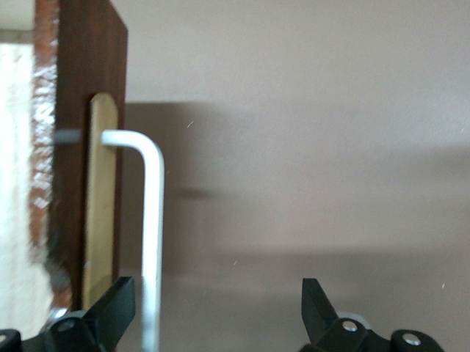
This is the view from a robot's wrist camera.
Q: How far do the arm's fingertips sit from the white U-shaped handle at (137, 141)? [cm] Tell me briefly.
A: It measures 9.4 cm.
